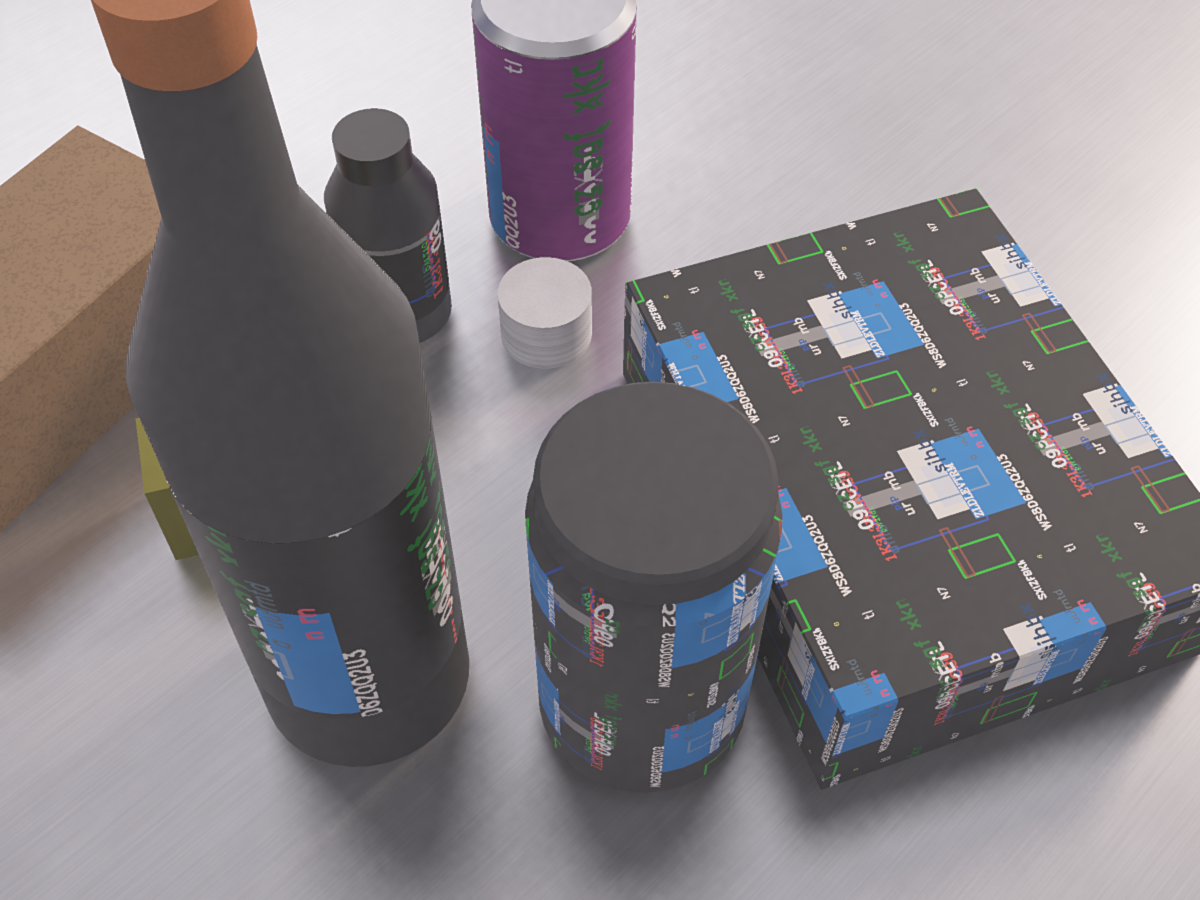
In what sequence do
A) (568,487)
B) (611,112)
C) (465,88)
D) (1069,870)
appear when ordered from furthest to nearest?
1. (465,88)
2. (611,112)
3. (1069,870)
4. (568,487)

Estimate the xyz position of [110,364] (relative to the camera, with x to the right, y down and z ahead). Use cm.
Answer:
(-19.7, -3.4, 56.6)

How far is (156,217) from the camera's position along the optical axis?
22.24 inches

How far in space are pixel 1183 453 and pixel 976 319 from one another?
114 mm

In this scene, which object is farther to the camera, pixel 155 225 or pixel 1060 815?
pixel 155 225

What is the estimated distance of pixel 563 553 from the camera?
38.6 centimetres

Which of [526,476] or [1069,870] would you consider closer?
[1069,870]

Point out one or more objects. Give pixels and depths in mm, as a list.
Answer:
- bottle [391, 210]: 551 mm

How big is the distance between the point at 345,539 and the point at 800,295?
0.783 ft

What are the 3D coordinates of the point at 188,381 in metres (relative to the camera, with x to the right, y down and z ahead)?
(-0.099, -0.016, 0.339)

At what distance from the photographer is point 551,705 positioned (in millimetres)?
471

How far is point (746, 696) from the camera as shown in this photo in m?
0.47

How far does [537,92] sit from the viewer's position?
55.7cm

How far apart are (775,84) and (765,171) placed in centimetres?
6.4

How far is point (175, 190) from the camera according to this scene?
1.000 feet

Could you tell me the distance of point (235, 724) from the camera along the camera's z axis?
50.8 centimetres

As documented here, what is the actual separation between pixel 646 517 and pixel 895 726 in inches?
5.47

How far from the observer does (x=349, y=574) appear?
39.7cm
